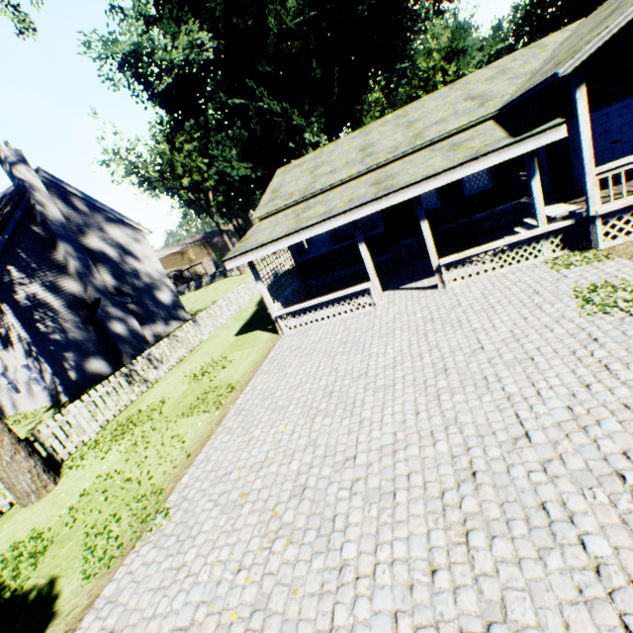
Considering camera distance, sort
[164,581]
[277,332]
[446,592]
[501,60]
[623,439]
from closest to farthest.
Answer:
[446,592] < [623,439] < [164,581] < [277,332] < [501,60]

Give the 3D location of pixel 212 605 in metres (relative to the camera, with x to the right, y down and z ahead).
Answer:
(-1.28, 3.56, 3.89)

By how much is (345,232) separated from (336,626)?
23.5 metres

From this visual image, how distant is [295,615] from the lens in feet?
11.3

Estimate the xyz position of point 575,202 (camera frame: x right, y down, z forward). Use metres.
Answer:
(8.05, -3.56, 9.85)

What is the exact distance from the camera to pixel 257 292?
2266cm

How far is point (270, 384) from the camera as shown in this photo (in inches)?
348

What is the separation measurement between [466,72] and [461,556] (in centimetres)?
7366

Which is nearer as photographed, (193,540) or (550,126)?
(193,540)

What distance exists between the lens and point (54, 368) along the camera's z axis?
1548 centimetres

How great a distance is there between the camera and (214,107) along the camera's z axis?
33344mm

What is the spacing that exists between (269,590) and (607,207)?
10.9 meters

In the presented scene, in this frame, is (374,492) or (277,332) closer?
(374,492)

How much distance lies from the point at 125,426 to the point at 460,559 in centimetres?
1021

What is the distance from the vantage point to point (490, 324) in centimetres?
725

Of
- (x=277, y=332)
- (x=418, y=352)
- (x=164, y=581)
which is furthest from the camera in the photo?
(x=277, y=332)

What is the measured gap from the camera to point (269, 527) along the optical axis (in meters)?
4.60

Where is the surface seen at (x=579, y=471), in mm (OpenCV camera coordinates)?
(3048, 1797, 3674)

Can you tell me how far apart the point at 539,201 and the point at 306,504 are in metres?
9.67

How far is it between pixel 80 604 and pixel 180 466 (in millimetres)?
2498

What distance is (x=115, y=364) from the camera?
60.1 ft

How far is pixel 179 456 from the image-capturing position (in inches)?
286

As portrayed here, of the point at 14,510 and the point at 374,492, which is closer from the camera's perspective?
the point at 374,492
